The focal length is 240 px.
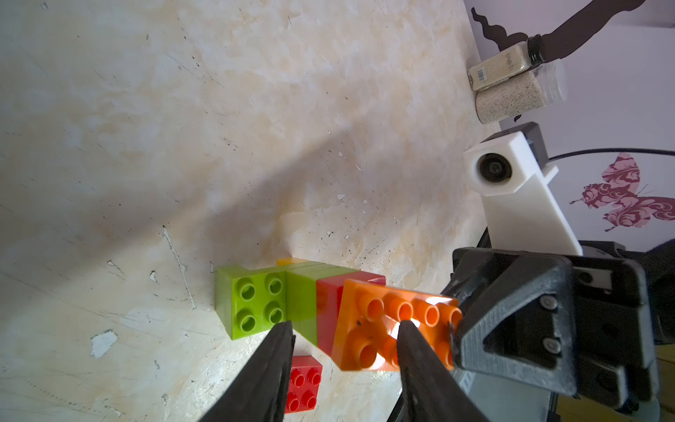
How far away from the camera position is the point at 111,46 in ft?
0.494

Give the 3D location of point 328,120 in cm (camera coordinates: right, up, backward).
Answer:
(-1.2, 8.0, -24.9)

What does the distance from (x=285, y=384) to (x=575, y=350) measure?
0.500ft

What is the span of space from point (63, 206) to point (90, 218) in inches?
0.51

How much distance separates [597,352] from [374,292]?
13.4cm

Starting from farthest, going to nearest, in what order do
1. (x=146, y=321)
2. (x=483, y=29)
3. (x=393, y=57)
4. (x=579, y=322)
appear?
1. (x=483, y=29)
2. (x=393, y=57)
3. (x=146, y=321)
4. (x=579, y=322)

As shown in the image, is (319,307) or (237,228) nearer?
(319,307)

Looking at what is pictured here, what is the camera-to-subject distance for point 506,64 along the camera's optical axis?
15.90 inches

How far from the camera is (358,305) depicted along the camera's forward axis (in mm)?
96

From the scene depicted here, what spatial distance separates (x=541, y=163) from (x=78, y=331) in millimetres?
295

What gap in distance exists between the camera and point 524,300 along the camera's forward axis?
0.121m

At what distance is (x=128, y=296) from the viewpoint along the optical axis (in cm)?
14.8

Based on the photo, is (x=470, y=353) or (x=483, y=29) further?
(x=483, y=29)

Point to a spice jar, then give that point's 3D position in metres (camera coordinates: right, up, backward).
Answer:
(503,69), at (0.283, 0.214, -0.409)

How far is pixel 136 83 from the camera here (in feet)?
0.515

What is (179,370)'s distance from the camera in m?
0.161

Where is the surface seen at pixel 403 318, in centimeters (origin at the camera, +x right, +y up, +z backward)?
(2.7, -4.7, -10.1)

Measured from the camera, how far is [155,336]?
155 mm
